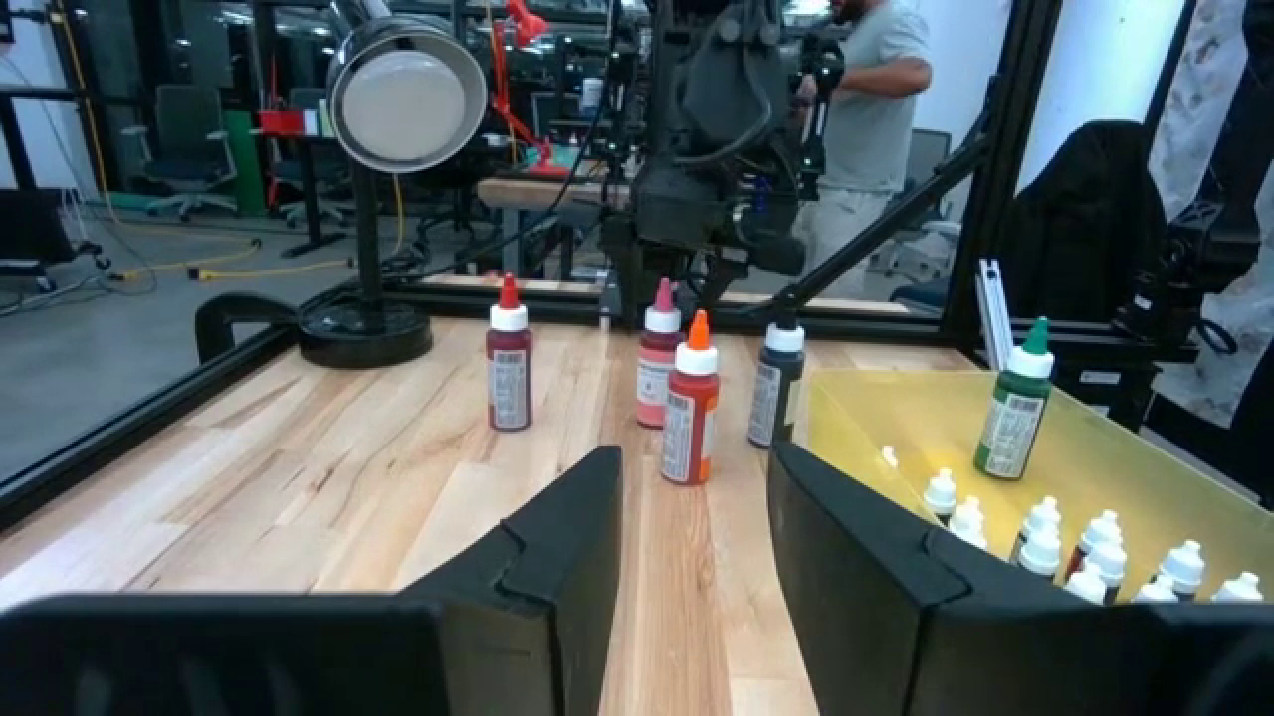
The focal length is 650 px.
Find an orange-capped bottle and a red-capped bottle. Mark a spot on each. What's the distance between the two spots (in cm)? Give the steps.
Orange-capped bottle: at (689, 402), depth ≈ 42.6 cm
Red-capped bottle: at (510, 358), depth ≈ 48.5 cm
Gap across the image ≈ 13.3 cm
Depth gap = 48.5 - 42.6 = 5.9 cm
Straight-line distance = √(gap across the image² + depth gap²) = √(13.3² + 5.9²) = 14.5 cm
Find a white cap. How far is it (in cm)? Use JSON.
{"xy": [785, 341], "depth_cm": 47.7}
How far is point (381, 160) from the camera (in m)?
0.528
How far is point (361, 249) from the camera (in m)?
0.639
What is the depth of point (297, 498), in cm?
40.4
